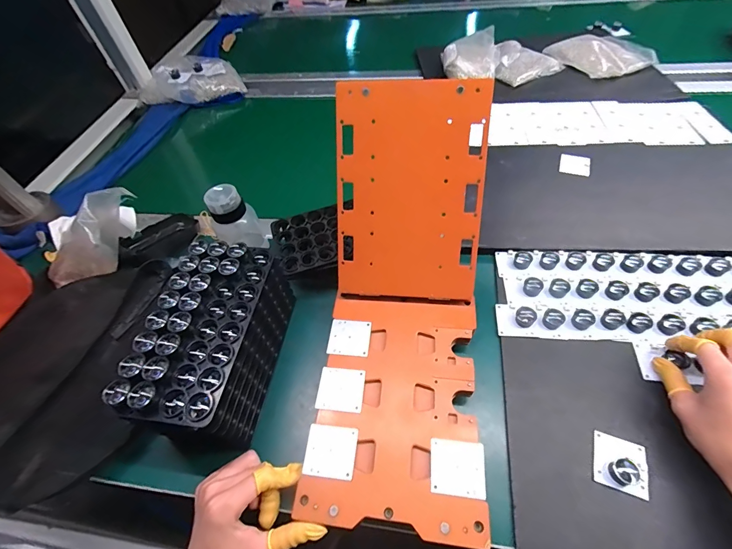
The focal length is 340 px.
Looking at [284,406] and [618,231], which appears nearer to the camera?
[284,406]

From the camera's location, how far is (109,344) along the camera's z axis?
419 mm

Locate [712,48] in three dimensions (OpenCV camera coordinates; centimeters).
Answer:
(95.1, -62.2, 94.3)

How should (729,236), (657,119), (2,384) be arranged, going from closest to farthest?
(2,384), (729,236), (657,119)

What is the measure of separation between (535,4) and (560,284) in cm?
111.7

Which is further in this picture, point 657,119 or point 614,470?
point 657,119

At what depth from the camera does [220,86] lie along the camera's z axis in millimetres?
809

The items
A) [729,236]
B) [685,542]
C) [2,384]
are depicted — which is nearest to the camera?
[685,542]

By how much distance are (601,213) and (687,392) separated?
10.73 inches

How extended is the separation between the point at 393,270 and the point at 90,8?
0.975m

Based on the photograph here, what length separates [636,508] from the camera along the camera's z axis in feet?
1.019

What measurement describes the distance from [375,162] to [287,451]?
1.095ft

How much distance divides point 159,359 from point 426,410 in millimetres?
259

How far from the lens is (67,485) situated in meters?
0.342

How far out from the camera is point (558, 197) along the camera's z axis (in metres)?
0.532

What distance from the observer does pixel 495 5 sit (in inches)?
43.09

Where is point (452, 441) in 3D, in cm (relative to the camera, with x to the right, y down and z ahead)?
(8.3, 15.9, 32.7)

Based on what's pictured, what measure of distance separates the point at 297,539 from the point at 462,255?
317 millimetres

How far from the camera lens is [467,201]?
373 mm

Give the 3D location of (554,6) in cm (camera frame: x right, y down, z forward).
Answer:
(58.8, -83.7, 107.3)

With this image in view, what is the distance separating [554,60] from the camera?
751 mm

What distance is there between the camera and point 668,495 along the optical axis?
1.024 ft

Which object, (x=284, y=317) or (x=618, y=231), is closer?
(x=284, y=317)
